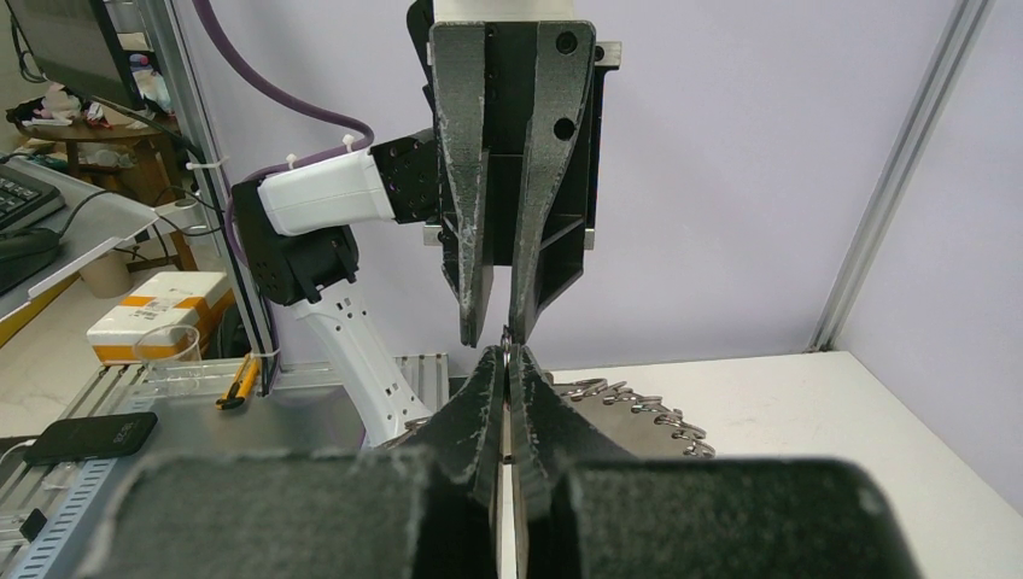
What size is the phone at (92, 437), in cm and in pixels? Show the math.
Real size ~ 15.6 cm
Edge pixels: (34, 444), (151, 431)
Size in pixels = sqrt((151 - 34)**2 + (444 - 431)**2) = 118 px
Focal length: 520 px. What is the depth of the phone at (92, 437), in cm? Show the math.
Distance from the camera = focal length * real size / size in pixels = 520 * 15.6 / 118 = 68.7 cm
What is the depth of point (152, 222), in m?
0.486
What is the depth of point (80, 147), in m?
2.272
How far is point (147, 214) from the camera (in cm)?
49.2
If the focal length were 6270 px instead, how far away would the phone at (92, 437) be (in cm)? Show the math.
Distance from the camera = focal length * real size / size in pixels = 6270 * 15.6 / 118 = 828.9 cm
